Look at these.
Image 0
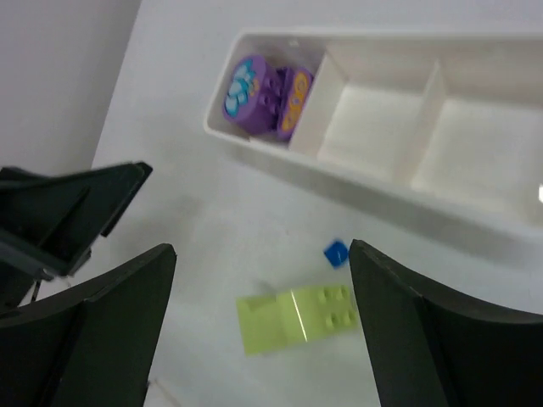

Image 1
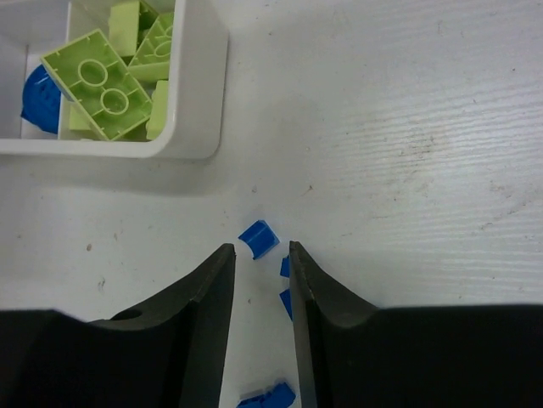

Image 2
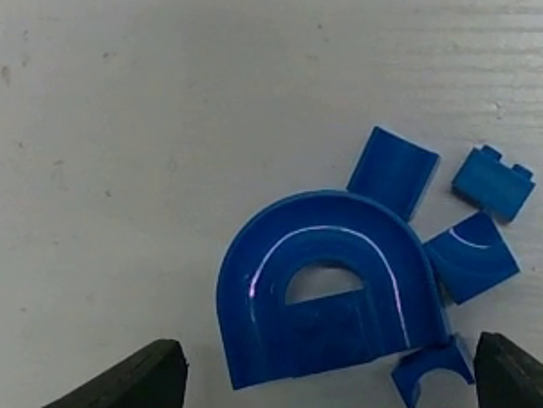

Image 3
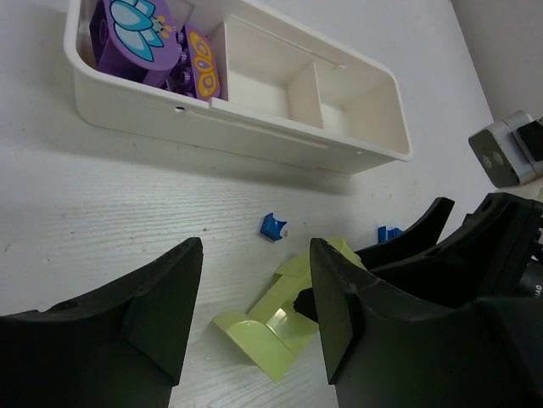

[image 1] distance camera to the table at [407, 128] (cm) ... 16.8
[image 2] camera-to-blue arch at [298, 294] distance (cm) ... 16.9
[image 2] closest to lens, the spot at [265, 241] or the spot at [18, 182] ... spot at [265, 241]
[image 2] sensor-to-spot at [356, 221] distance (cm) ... 15.7
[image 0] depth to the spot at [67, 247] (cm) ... 22.1
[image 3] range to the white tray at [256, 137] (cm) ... 23.1
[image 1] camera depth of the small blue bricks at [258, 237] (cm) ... 18.4
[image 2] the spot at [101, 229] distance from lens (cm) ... 18.6
